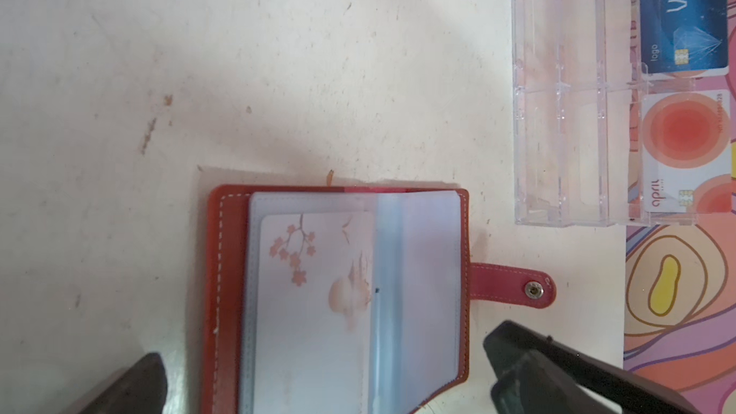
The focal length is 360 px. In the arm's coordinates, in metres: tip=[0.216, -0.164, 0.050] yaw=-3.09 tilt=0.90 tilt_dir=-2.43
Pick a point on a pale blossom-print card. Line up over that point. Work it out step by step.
Pale blossom-print card: at (315, 289)
Going straight down, the gripper lands at: (276, 345)
Gap right in the image ≈ 0.016 m
Gap up in the image ≈ 0.014 m
Image right, in the arm's axes = (cos(yaw), sin(yaw)) = (cos(-3.09), sin(-3.09)) = (-0.999, -0.052)
Image up, in the arm's axes = (-sin(yaw), cos(yaw)) = (0.052, -0.999)
Move = gap right · image right + gap up · image up = 0.016 · (-0.999, -0.052) + 0.014 · (0.052, -0.999) = (-0.015, -0.015) m
Target = tip + move = (0.216, -0.164) + (-0.015, -0.015) = (0.201, -0.179) m
Length of the move = √((-0.015)² + (-0.015)²) = 0.021 m
Lined up to begin with (within 0.02 m)? 0.021 ≥ 0.02, so no
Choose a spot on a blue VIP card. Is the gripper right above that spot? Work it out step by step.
Blue VIP card: at (685, 43)
Going straight down, the gripper lands at: (276, 345)
Gap right in the image ≈ 0.301 m
Gap up in the image ≈ 0.145 m
Image right, in the arm's axes = (cos(yaw), sin(yaw)) = (cos(-3.09), sin(-3.09)) = (-0.999, -0.052)
Image up, in the arm's axes = (-sin(yaw), cos(yaw)) = (0.052, -0.999)
Move = gap right · image right + gap up · image up = 0.301 · (-0.999, -0.052) + 0.145 · (0.052, -0.999) = (-0.293, -0.161) m
Target = tip + move = (0.216, -0.164) + (-0.293, -0.161) = (-0.077, -0.325) m
Length of the move = √((-0.293)² + (-0.161)²) = 0.334 m
Lined up (within 0.02 m)? 0.334 ≥ 0.02, so no
